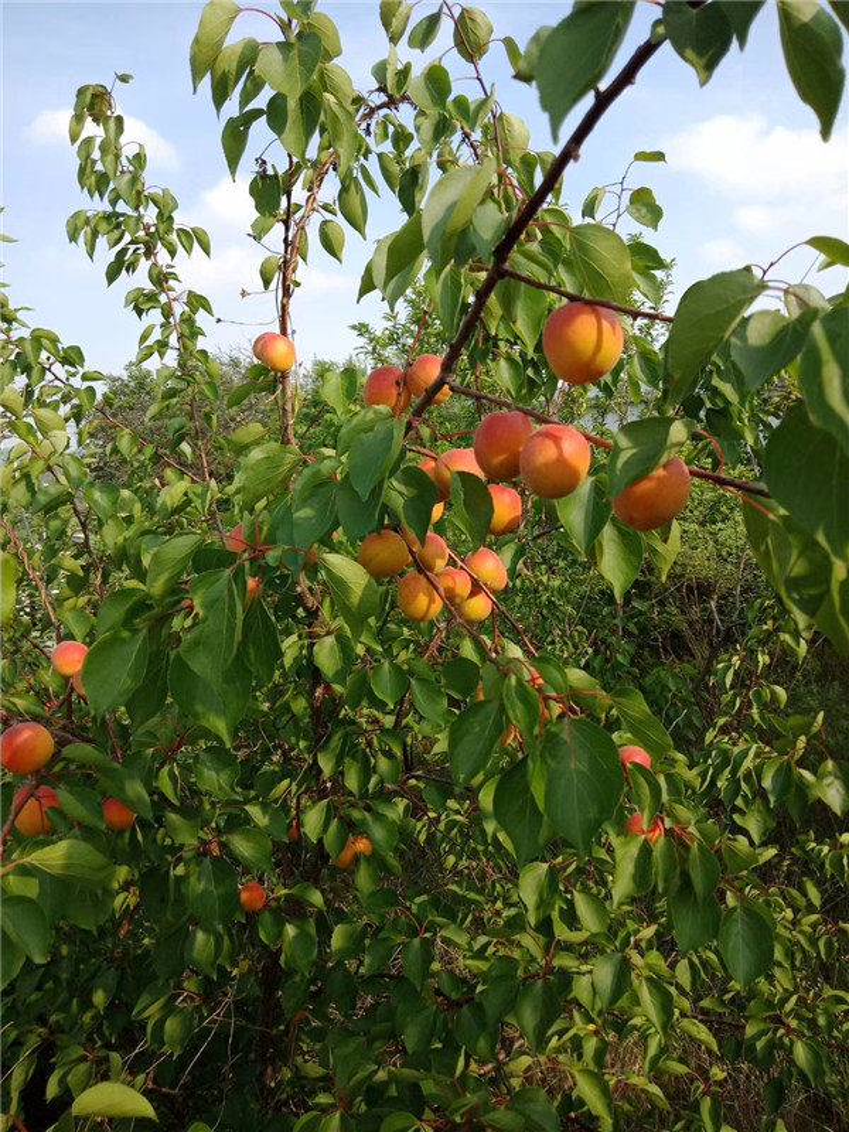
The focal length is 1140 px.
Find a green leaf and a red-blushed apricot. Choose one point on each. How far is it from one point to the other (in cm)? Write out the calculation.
Green leaf: pixel (578, 780), depth ≈ 62.2 cm
Red-blushed apricot: pixel (582, 341), depth ≈ 65.7 cm
Offset across the image ≈ 24.7 cm
Depth offset = 65.7 − 62.2 = 3.5 cm
Distance = √(offset across the image² + depth offset²) = √(24.7² + 3.5²) = 24.9 cm
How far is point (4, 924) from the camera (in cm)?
64.8
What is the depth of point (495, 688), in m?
0.663
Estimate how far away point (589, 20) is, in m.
0.501
